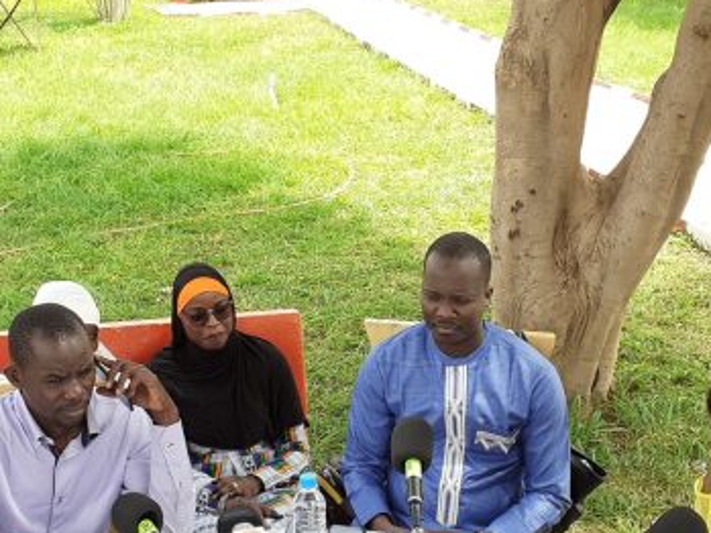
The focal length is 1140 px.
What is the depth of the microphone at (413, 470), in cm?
287.7
